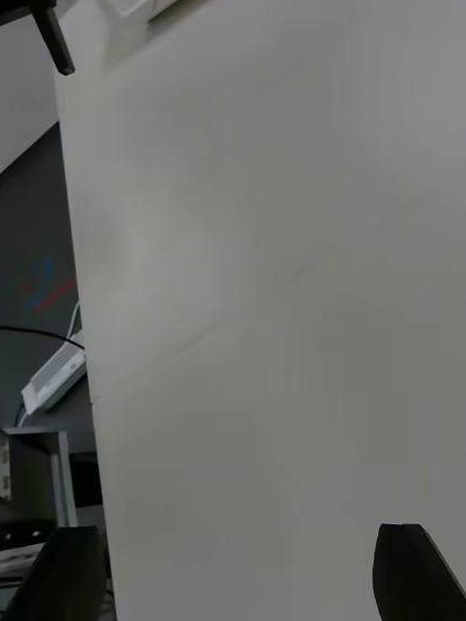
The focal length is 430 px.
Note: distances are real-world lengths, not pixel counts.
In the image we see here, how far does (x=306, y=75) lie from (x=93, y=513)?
0.616 meters

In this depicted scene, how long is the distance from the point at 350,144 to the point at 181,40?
364 millimetres

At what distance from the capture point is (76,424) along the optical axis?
148.0 cm

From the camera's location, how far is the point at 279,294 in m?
0.355

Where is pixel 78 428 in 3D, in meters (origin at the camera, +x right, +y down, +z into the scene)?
(-0.533, 0.406, 1.468)

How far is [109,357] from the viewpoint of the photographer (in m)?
0.430

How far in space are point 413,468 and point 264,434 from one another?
103 millimetres

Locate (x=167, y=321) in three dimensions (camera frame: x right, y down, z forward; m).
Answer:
(-0.062, 0.011, 0.408)

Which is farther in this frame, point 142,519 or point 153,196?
point 153,196

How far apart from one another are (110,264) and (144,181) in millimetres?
110

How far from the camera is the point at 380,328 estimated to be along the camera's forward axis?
0.301m

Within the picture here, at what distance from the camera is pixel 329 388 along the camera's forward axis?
0.303 metres

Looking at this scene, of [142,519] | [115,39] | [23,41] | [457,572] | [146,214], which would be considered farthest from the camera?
[23,41]

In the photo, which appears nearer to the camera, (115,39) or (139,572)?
(139,572)

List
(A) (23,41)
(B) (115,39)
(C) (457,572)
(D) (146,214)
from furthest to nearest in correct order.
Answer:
(A) (23,41) > (B) (115,39) > (D) (146,214) > (C) (457,572)

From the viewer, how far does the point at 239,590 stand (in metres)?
0.279

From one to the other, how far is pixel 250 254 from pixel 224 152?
140 mm

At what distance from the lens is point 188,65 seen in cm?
56.9

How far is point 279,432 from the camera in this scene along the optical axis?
12.15 inches

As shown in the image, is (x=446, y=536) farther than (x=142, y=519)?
No

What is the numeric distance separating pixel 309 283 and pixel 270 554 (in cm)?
19.8

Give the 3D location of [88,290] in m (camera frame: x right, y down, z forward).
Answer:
(-0.164, -0.022, 0.490)

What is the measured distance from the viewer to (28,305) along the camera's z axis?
1913 mm
